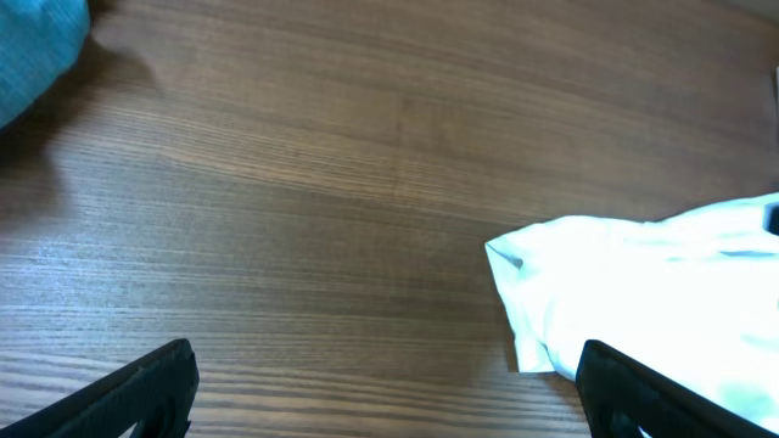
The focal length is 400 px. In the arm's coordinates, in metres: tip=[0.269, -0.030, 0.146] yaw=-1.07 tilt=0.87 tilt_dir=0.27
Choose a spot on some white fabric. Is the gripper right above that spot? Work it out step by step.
White fabric: at (661, 287)
Going straight down, the gripper lands at: (318, 371)
Offset right in the picture ≈ 0.284 m
Offset up in the picture ≈ 0.069 m
Picture right, in the arm's axes = (cos(yaw), sin(yaw)) = (cos(-1.07), sin(-1.07)) = (0.480, -0.877)
Picture up, in the arm's axes = (-sin(yaw), cos(yaw)) = (0.877, 0.480)
Move = offset right · picture right + offset up · picture up = 0.284 · (0.480, -0.877) + 0.069 · (0.877, 0.480) = (0.197, -0.216) m
Goal = tip + move = (0.269, -0.030) + (0.197, -0.216) = (0.466, -0.246) m
Distance to move = √(0.197² + (-0.216)²) = 0.292 m
Lined up (within 0.02 m)? 0.292 ≥ 0.02, so no
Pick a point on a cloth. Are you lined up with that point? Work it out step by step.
Cloth: at (44, 24)
Going straight down, the gripper lands at: (318, 371)
Offset right in the picture ≈ -0.168 m
Offset up in the picture ≈ 0.176 m
Picture right, in the arm's axes = (cos(yaw), sin(yaw)) = (cos(-1.07), sin(-1.07)) = (0.480, -0.877)
Picture up, in the arm's axes = (-sin(yaw), cos(yaw)) = (0.877, 0.480)
Move = offset right · picture right + offset up · picture up = -0.168 · (0.480, -0.877) + 0.176 · (0.877, 0.480) = (0.074, 0.232) m
Goal = tip + move = (0.269, -0.030) + (0.074, 0.232) = (0.343, 0.202) m
Distance to move = √(0.074² + 0.232²) = 0.244 m
Lined up (within 0.02 m)? 0.244 ≥ 0.02, so no
